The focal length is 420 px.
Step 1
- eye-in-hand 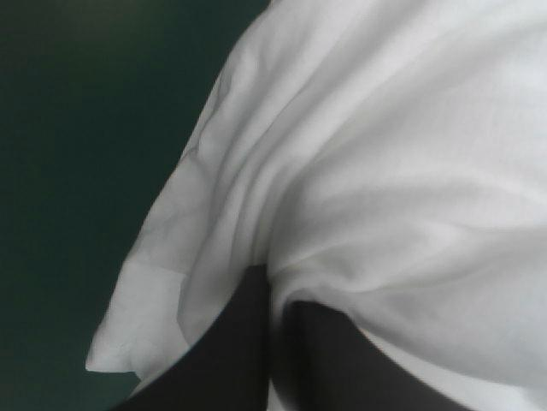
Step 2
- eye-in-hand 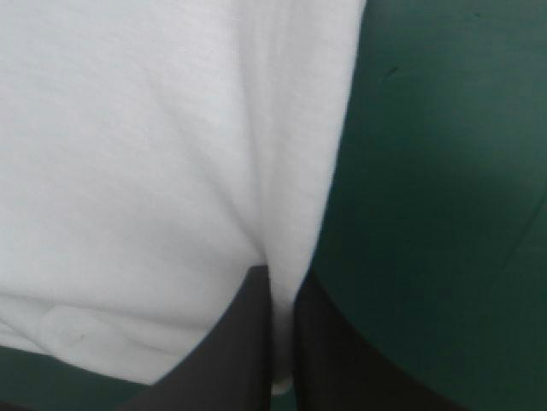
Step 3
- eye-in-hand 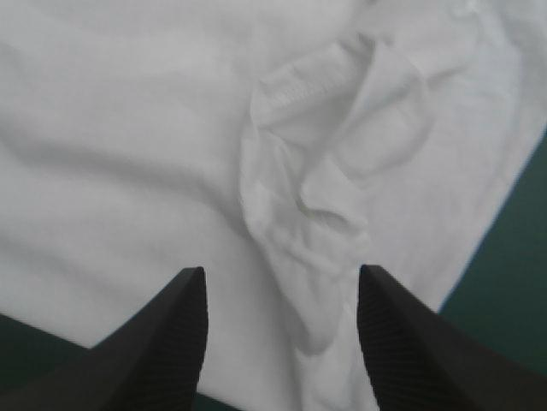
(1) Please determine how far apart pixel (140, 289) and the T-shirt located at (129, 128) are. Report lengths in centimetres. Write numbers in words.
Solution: Nine centimetres.
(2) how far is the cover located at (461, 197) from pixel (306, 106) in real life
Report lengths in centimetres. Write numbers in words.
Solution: Nine centimetres.
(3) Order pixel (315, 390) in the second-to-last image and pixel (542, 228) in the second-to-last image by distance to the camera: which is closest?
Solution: Pixel (315, 390) in the second-to-last image.
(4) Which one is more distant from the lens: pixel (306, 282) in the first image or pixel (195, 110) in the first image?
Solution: Pixel (195, 110) in the first image.
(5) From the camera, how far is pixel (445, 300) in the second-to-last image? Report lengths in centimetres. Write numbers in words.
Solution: Fifteen centimetres.
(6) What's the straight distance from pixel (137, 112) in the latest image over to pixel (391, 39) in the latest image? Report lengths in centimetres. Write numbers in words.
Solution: Thirteen centimetres.
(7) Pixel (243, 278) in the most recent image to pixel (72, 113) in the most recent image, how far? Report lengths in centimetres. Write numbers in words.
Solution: Thirteen centimetres.
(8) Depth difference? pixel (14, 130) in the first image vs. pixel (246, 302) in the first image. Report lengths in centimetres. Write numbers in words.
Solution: Seven centimetres.
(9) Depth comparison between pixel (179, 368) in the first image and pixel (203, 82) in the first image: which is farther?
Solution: Pixel (203, 82) in the first image.
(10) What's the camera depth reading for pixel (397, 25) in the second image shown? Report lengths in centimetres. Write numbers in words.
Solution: Twelve centimetres.
